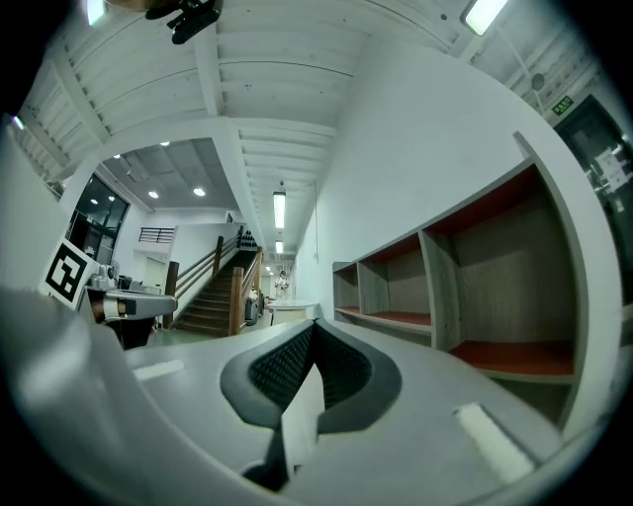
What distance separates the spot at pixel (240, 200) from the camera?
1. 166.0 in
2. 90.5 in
2
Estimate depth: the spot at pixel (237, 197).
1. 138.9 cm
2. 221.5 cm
2
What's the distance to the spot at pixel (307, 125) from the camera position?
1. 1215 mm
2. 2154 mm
1
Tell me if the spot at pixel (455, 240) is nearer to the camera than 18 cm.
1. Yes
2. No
2
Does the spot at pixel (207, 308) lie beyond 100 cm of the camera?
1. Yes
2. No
1
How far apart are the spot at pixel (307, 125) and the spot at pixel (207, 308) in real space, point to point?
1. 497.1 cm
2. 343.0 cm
2
